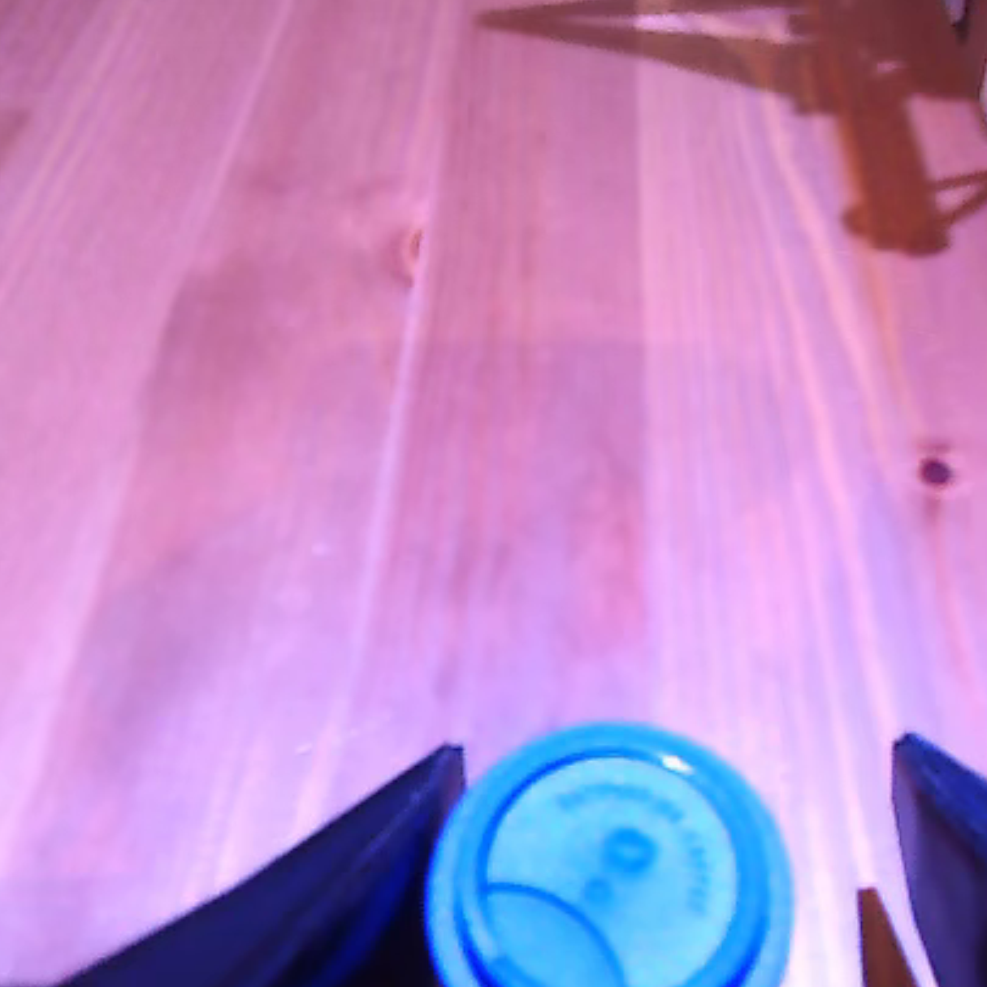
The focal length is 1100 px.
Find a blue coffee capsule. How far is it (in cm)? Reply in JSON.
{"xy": [612, 902], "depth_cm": 9.9}
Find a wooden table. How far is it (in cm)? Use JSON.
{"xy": [454, 376], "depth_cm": 20.8}
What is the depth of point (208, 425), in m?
0.198
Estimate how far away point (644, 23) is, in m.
0.295
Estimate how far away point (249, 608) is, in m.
0.174
